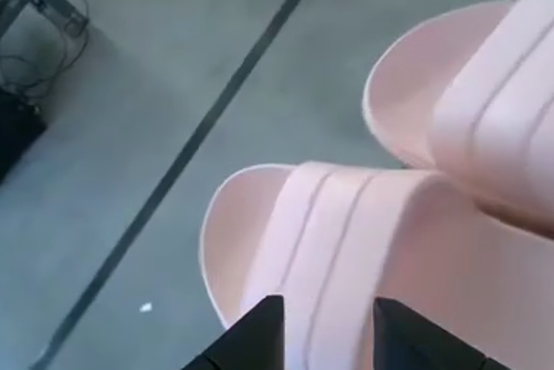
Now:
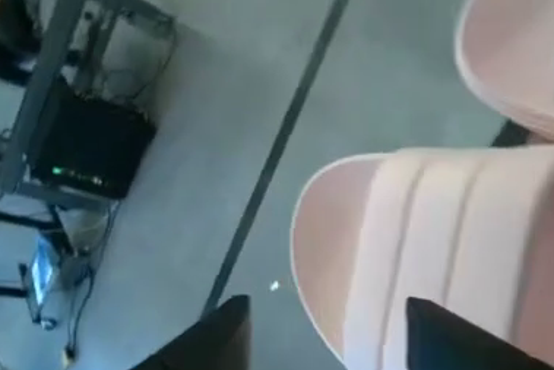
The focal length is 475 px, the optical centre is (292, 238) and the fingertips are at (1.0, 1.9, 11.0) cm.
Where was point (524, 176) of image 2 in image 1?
[402, 190]
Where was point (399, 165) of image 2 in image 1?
[312, 171]
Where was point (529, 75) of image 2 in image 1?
[415, 125]
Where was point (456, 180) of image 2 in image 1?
[351, 187]
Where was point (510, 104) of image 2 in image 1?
[396, 144]
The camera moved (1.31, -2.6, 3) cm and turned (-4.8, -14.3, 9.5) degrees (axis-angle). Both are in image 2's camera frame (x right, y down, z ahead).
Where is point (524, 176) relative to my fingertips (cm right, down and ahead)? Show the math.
Match in image 1: (402, 190)
Lens distortion: small
Corrected for the turn = (402, 190) rotated by (4.8, 14.3, -9.5) degrees = (525, 113)
Parallax in y = 113 − 176 = -63 px
Pixels from centre = 113 − 238 = -125 px
Depth = (focal length × move down − pixels from centre × move ahead) ÷ parallax = (475 × (-2.6) − (-125) × 3) ÷ (-63) = (-1235 − (-375)) ÷ (-63) = -860 ÷ (-63) = 13.7 cm
Right of the camera = (x − centre x) × depth ÷ focal length = (524 − 292) × 13.7 ÷ 475 = 6.7 cm
Down from the camera = (y − centre y) × depth ÷ focal length = (176 − 238) × 13.7 ÷ 475 = -1.8 cm
From the fingertips = (right, down, depth) − fingertips = (6.7, -1.8, 13.7) − (1.0, 1.9, 11.0) = (5.7, -3.7, 2.7) cm
Between the fingers? no
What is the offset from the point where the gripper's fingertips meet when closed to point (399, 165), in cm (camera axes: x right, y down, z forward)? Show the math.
Match in image 1: (312, 171)
Lens distortion: small
Corrected for the turn = (312, 171) rotated by (4.8, 14.3, -9.5) degrees = (420, 113)
Parallax in y = 113 − 165 = -52 px
Pixels from centre = 113 − 238 = -125 px
Depth = (focal length × move down − pixels from centre × move ahead) ÷ parallax = (475 × (-2.6) − (-125) × 3) ÷ (-52) = (-1235 − (-375)) ÷ (-52) = -860 ÷ (-52) = 16.5 cm
Right of the camera = (x − centre x) × depth ÷ focal length = (399 − 292) × 16.5 ÷ 475 = 3.7 cm
Down from the camera = (y − centre y) × depth ÷ focal length = (165 − 238) × 16.5 ÷ 475 = -2.5 cm
From the fingertips = (right, down, depth) − fingertips = (3.7, -2.5, 16.5) − (1.0, 1.9, 11.0) = (2.7, -4.4, 5.5) cm
Between the fingers? no
